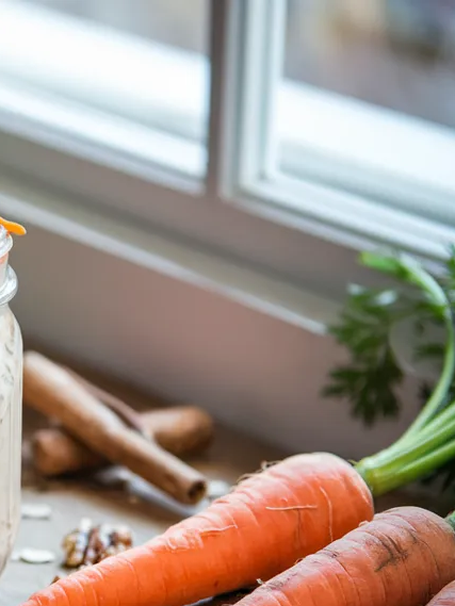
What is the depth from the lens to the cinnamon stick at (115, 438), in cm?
109.3
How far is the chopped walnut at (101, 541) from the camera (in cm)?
104.0
